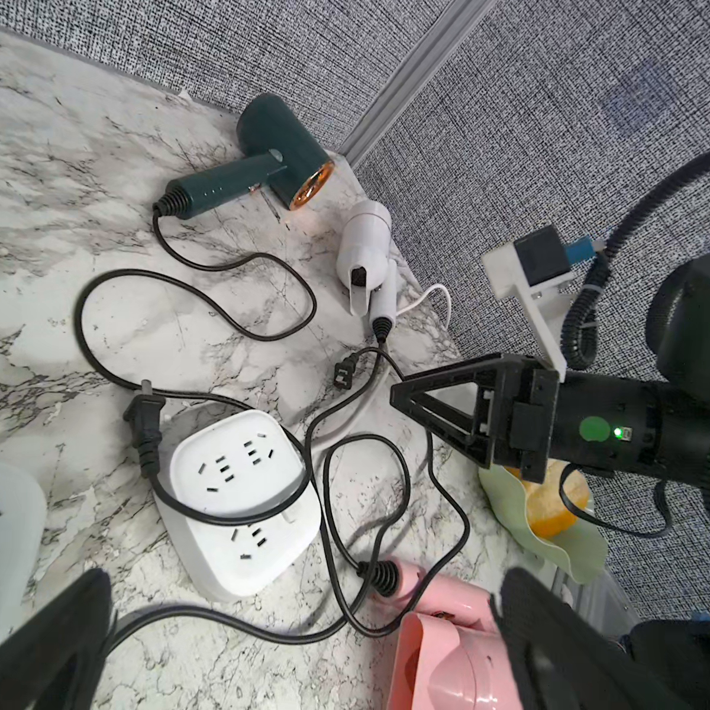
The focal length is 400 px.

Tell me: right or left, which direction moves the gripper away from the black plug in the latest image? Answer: right
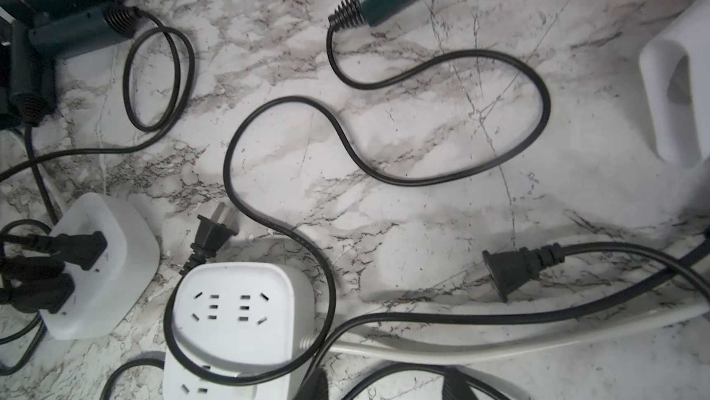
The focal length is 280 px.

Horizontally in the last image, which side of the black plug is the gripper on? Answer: left
